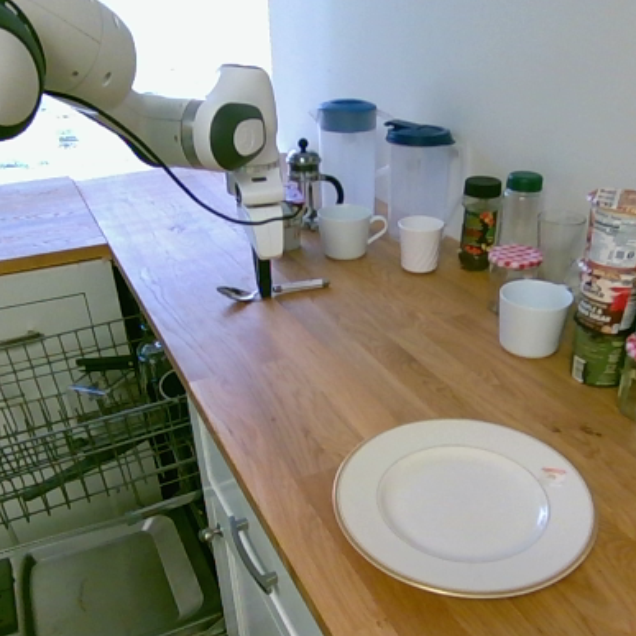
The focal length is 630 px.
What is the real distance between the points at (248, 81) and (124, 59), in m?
0.256
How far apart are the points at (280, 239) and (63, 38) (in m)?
0.403
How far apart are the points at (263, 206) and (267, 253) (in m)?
0.068
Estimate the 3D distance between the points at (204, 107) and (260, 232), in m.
0.179
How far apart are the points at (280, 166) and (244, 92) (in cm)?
12.3
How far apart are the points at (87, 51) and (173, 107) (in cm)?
24.6
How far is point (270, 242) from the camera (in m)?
0.928
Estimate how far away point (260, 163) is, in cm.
92.0
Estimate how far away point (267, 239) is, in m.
0.925
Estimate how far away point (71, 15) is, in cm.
56.7
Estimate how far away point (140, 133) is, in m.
0.843
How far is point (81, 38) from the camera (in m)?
0.581
